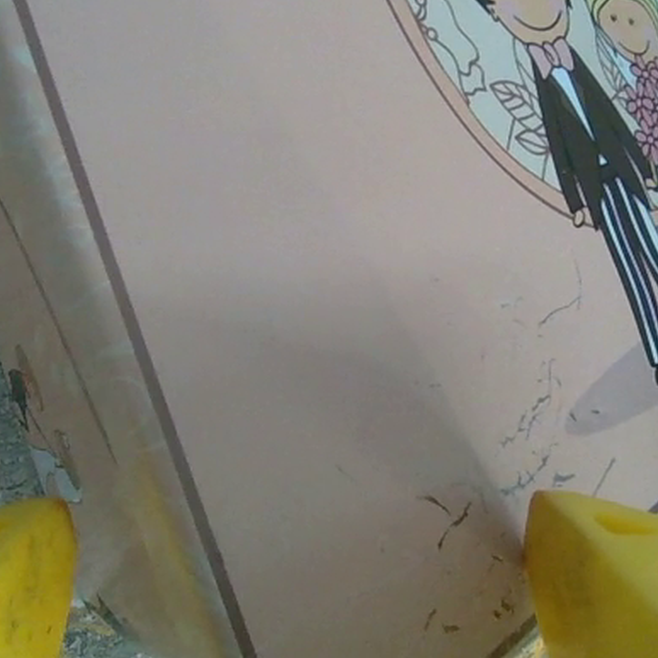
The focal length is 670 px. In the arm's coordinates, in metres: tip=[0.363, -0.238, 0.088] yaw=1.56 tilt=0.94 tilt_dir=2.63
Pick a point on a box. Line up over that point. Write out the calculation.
Box: at (351, 262)
Where the gripper would land: (287, 528)
Error right in the picture ≈ 0.000 m
Error up in the picture ≈ 0.035 m
Picture right, in the arm's axes = (cos(yaw), sin(yaw)) = (cos(1.56), sin(1.56)) = (0.011, 1.000)
Picture up, in the arm's axes = (-sin(yaw), cos(yaw)) = (-1.000, 0.011)
Move = error right * picture right + error up * picture up = 0.000 * (0.011, 1.000) + 0.035 * (-1.000, 0.011) = (-0.035, 0.000) m
New position = tip + move = (0.363, -0.238) + (-0.035, 0.000) = (0.328, -0.238) m
Length of the move = sqrt((-0.035)^2 + 0.000^2) = 0.035 m
Already lined up (within 0.02 m)? 0.035 >= 0.02, so no
